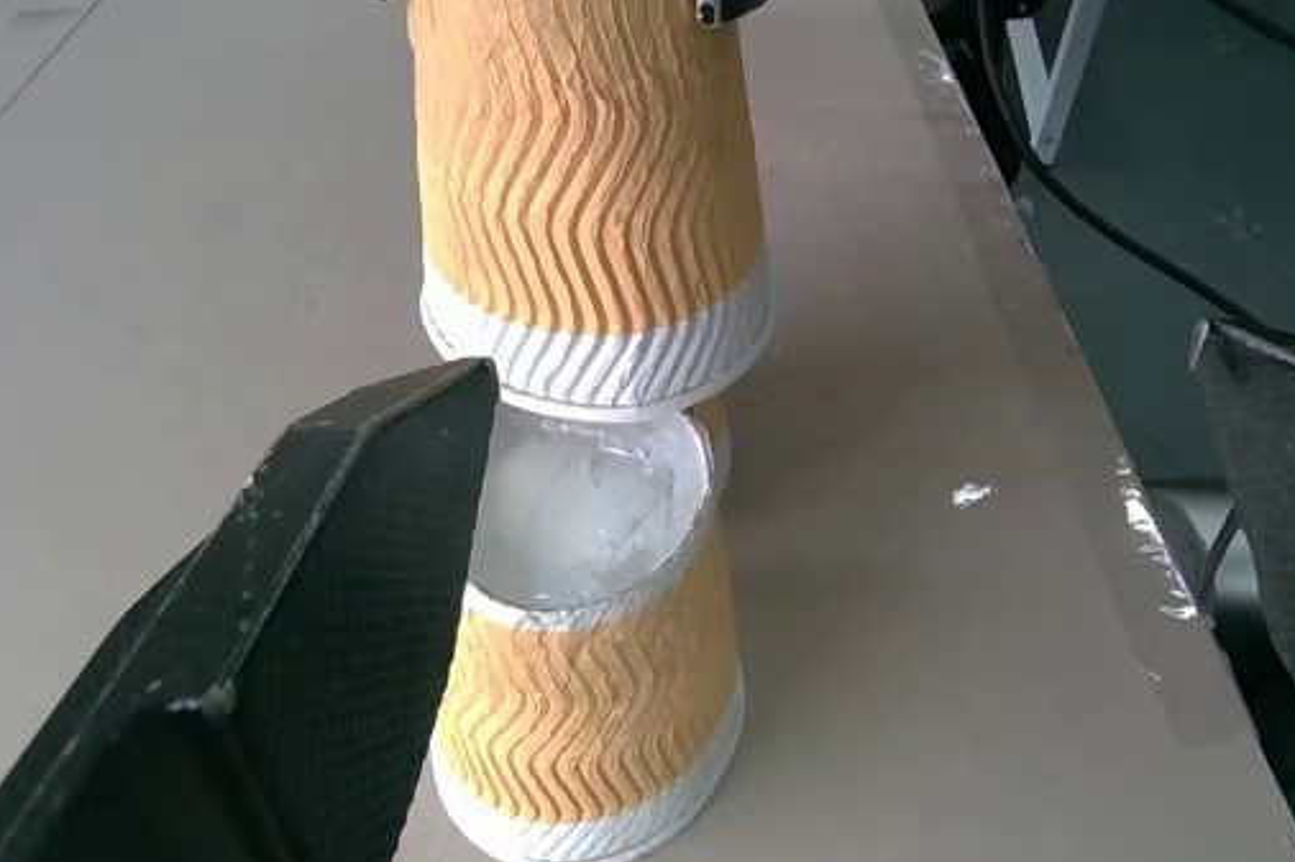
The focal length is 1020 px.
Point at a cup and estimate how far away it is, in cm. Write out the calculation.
Position in the image: (587, 144)
Edges: (418, 117), (745, 103)
Size in pixels = √((745 - 418)² + (117 - 103)²) = 327 px
Real size ≈ 5.5 cm
Distance from the camera = focal length · real size / size in pixels = 1020 · 5.5 / 327 = 17.2 cm
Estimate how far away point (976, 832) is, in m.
0.215
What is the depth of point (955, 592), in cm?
25.6
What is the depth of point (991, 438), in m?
0.294
